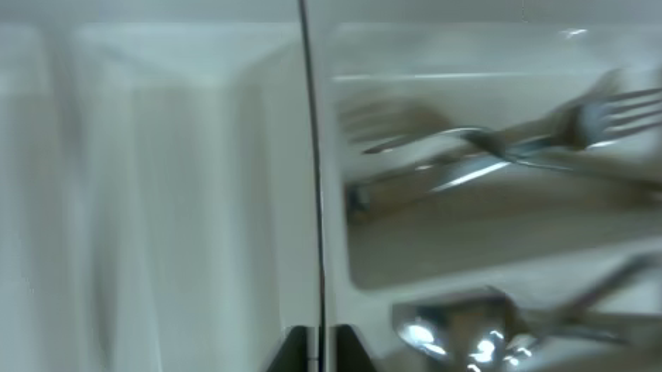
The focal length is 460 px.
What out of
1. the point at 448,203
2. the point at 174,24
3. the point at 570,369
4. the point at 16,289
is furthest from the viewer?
the point at 570,369

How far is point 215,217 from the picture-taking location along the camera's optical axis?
0.20 m

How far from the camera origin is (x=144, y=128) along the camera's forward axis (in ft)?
0.62

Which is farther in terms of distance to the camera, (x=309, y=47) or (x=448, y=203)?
(x=448, y=203)

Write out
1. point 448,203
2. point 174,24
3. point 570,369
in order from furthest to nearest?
point 570,369, point 448,203, point 174,24

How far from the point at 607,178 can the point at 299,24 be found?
0.663 ft

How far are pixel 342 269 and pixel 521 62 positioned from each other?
145mm

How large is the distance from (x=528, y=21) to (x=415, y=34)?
0.05 meters

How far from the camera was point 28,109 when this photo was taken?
17.5 centimetres

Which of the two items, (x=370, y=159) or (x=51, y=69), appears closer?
(x=51, y=69)

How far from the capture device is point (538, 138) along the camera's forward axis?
24.1cm

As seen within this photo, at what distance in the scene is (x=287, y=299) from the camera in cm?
20.7

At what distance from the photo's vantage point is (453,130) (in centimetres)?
22.8

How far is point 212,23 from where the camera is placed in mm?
150

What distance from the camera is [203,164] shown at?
0.647ft

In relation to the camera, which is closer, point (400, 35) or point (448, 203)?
point (400, 35)

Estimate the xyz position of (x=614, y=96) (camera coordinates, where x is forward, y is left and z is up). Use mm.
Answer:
(255, -158, 50)

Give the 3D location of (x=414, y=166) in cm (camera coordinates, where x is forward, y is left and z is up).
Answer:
(22.2, -4.0, 0.9)

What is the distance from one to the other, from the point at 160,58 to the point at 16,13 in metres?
0.05

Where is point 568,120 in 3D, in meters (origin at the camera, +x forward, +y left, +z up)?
(0.247, -0.128, 0.035)

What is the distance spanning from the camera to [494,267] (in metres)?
0.19

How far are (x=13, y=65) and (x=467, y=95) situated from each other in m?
0.19

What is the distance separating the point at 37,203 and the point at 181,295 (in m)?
0.07
